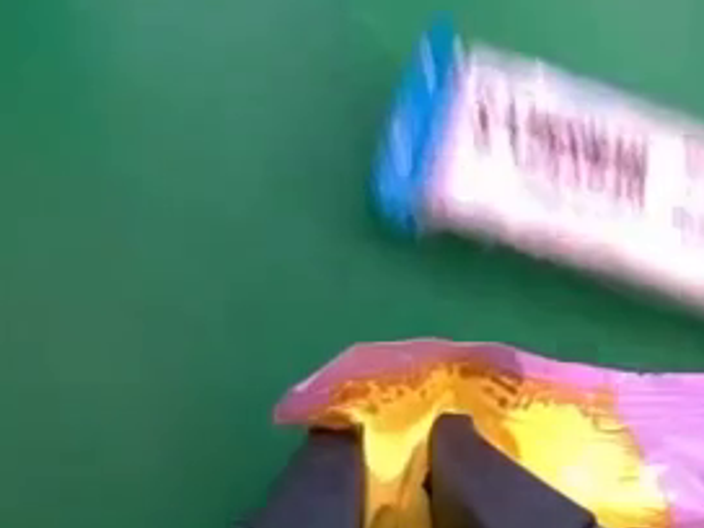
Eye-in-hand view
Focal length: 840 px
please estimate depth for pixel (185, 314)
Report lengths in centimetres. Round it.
13 centimetres
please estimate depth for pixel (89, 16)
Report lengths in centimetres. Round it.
14 centimetres
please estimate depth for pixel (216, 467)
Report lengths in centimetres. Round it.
12 centimetres
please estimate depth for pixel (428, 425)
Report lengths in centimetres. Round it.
10 centimetres
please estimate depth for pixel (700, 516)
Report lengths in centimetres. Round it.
11 centimetres
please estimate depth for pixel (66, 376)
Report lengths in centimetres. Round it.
12 centimetres
